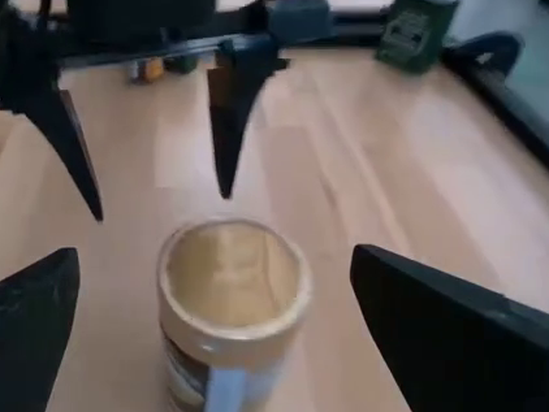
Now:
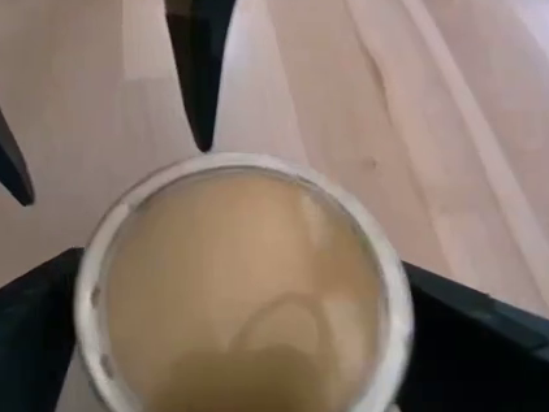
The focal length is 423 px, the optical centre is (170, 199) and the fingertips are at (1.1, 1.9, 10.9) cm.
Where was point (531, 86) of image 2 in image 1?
[435, 216]
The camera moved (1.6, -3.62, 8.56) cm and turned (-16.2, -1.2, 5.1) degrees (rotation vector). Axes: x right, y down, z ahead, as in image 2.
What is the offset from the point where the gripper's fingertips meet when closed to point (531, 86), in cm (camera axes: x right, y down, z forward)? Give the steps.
Same point in image 1: (435, 216)
Lens distortion: small
With the camera's turn undone = (435, 216) rotated by (16.2, 1.2, -5.1) degrees = (453, 68)
Shift in x = 453 - 531 = -78 px
Pixels from centre = 453 - 170 = 283 px
Depth = (focal length * move right - pixels from centre * move ahead) / shift = (423 * 1.6 - 283 * 8.56) / (-78) = (676.8 - 2422.48) / (-78) = -1745.68 / (-78) = 22.4 cm
Right of the camera ≈ 19.3 cm
Down from the camera ≈ -6.0 cm
From the fingertips = (right, down, depth) - fingertips = (19.3, -6.0, 22.4) - (1.1, 1.9, 10.9) = (18.2, -7.9, 11.5) cm
Between the fingers? no
